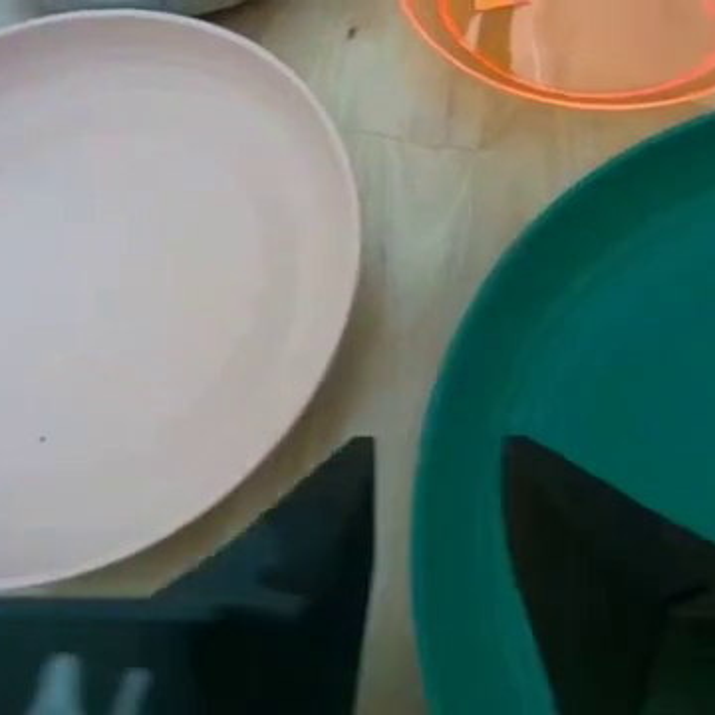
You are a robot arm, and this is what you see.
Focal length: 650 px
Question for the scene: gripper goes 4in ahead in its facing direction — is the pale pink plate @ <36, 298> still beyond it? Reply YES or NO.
YES.
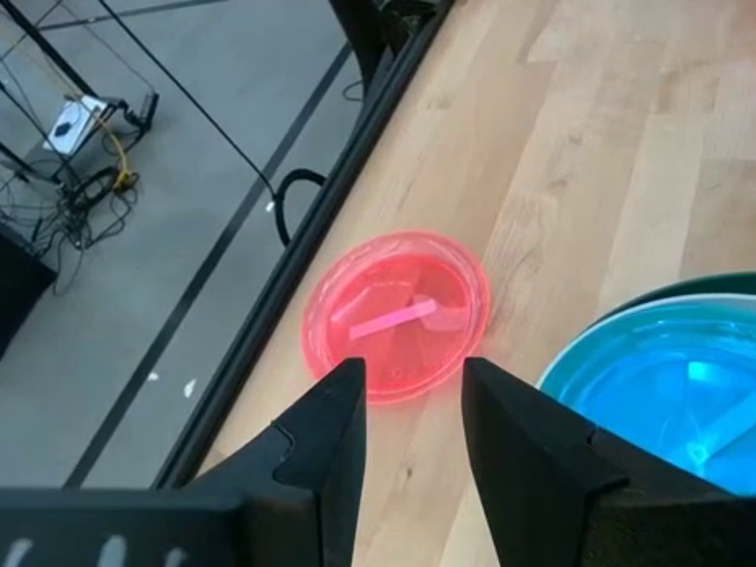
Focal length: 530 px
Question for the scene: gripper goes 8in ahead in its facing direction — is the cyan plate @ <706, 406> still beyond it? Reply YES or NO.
NO.
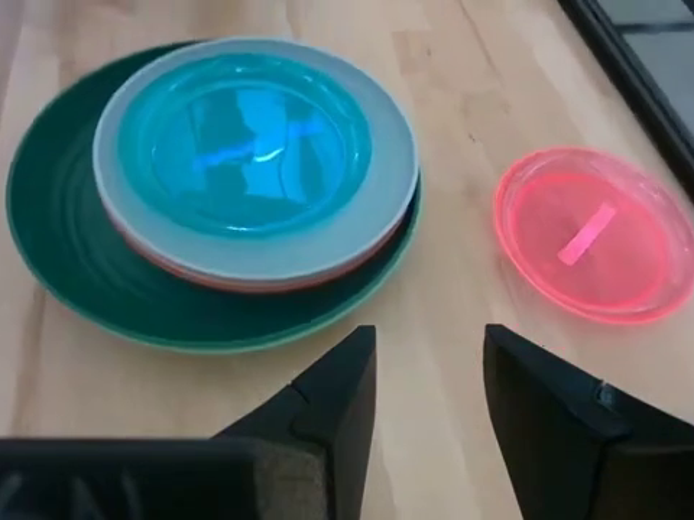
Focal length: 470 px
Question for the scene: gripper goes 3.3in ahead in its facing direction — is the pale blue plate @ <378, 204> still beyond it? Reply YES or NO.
YES.
